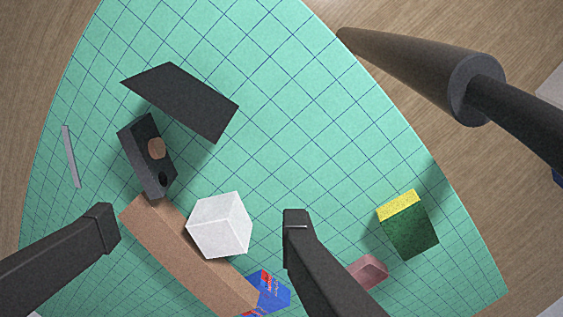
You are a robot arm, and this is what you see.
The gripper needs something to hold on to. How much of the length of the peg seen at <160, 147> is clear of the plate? 1 centimeter
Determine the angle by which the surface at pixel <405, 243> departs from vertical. 90 degrees
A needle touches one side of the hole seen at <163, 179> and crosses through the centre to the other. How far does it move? 2 centimeters
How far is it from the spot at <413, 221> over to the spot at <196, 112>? 29 centimeters
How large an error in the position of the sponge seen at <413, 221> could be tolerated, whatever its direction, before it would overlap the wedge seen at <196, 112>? 22 centimeters
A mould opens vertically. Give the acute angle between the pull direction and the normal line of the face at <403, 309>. 0 degrees
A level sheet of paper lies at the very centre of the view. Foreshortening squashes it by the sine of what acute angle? 63 degrees
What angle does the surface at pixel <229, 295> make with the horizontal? 9 degrees
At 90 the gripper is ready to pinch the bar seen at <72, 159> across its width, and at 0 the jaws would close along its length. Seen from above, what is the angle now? 83 degrees
